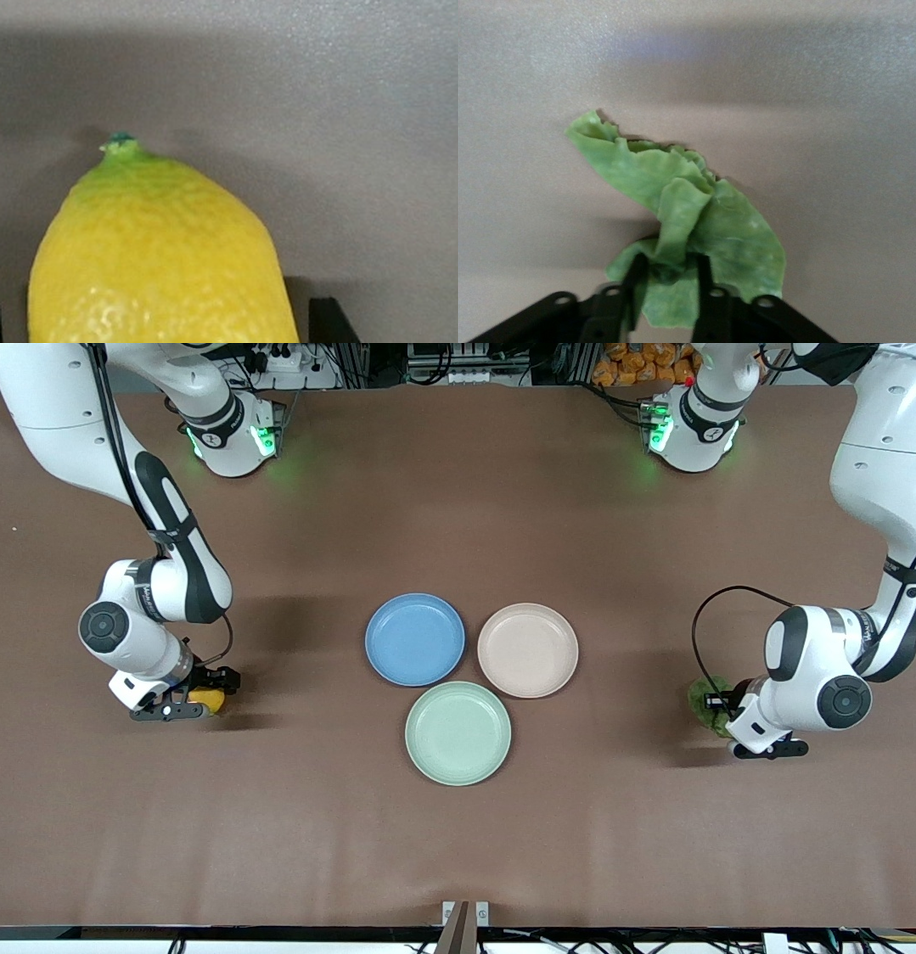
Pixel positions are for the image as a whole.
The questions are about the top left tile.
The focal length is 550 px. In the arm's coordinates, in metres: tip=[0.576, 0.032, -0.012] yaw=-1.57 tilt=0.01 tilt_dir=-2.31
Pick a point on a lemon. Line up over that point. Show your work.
Lemon: at (153, 292)
Where the gripper would land: (156, 309)
Offset right in the picture ≈ 0.003 m
Offset up in the picture ≈ 0.033 m
Picture right, in the arm's axes = (cos(yaw), sin(yaw)) = (cos(-1.57), sin(-1.57)) = (0.001, -1.000)
Picture up, in the arm's axes = (-sin(yaw), cos(yaw)) = (1.000, 0.001)
Move = offset right * picture right + offset up * picture up = 0.003 * (0.001, -1.000) + 0.033 * (1.000, 0.001) = (0.033, -0.003) m
Target = tip + move = (0.576, 0.032) + (0.033, -0.003) = (0.609, 0.029) m
Length of the move = sqrt(0.033^2 + (-0.003)^2) = 0.033 m
Lined up already (within 0.02 m)? 0.033 >= 0.02, so no
